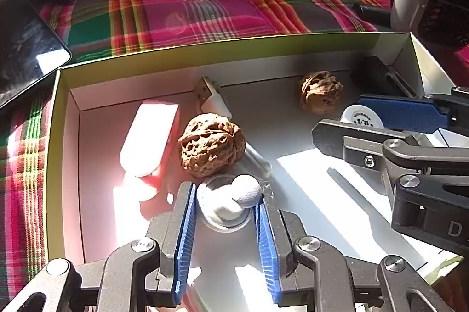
Input: Panning a tight window horizontally from the dark phone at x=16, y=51 toward the walnut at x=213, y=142: is that a pan to the left or right?
Output: Right
Input: If y increases upward from the bottom of the image, is the y of the dark phone minus the y of the walnut positive or negative?
Output: Positive
Input: Which side of the walnut is the dark phone not on, left or right?
Output: Right
Input: By the rule that equal-sized things look smaller with distance, which of two equal-sized objects at these positions would seem smallest, the dark phone or the walnut?
Output: The dark phone
